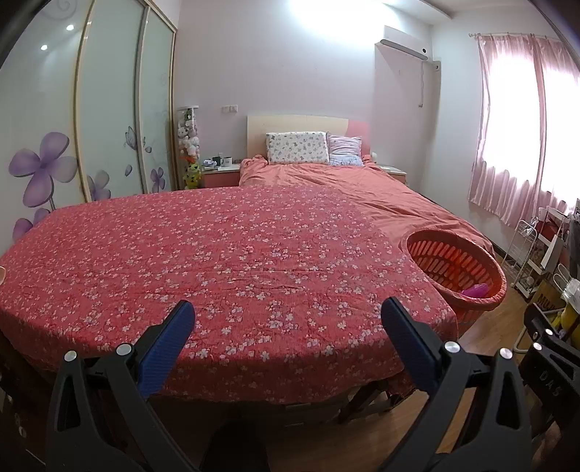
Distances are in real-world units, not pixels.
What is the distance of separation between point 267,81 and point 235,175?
3.841 ft

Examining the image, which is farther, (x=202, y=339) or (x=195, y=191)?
(x=195, y=191)

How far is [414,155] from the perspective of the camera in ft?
8.999

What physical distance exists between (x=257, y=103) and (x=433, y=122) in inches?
96.94

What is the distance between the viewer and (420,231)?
48.0 cm

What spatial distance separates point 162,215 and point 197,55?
2.510 m

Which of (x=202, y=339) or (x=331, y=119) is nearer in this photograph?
(x=202, y=339)

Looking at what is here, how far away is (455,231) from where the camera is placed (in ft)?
3.354

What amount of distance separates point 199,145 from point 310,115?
52.39 inches

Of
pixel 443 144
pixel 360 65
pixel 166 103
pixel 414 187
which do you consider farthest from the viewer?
pixel 414 187

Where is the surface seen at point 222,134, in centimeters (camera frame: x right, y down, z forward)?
(-77.2, -116.0, 229.3)

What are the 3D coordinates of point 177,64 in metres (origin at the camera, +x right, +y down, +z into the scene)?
(-1.288, -1.985, 1.775)

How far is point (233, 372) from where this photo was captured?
19.3 centimetres

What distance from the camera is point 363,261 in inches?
13.71

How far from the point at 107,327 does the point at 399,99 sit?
11.013 feet

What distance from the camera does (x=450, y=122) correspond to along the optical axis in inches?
84.88

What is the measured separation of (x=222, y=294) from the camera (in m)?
0.270

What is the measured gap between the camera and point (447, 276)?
49.7 centimetres

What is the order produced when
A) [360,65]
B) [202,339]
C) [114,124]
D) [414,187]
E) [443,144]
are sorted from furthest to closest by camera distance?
1. [414,187]
2. [443,144]
3. [360,65]
4. [114,124]
5. [202,339]

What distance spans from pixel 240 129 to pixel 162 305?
8.107ft

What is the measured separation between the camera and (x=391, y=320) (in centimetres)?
9.6

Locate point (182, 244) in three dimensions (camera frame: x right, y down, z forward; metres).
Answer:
(-0.193, 0.015, 0.373)

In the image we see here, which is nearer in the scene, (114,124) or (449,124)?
(114,124)
